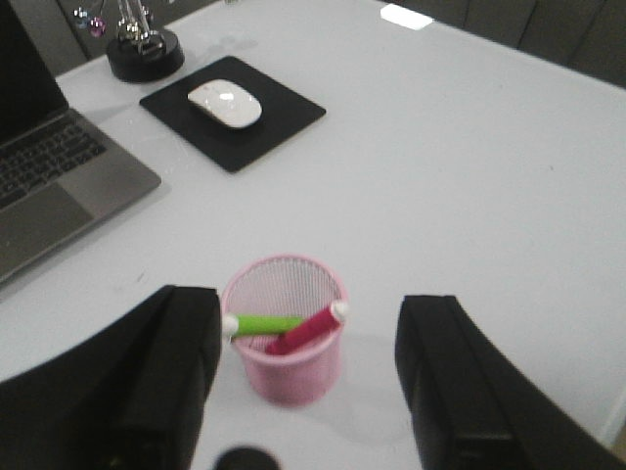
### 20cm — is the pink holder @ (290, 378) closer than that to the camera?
no

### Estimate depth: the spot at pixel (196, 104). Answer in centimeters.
62.3

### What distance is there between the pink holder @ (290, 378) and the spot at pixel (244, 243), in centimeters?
19.0

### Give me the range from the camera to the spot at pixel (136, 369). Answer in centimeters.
8.7

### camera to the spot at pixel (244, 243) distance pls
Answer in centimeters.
49.6

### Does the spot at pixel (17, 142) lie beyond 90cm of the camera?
no

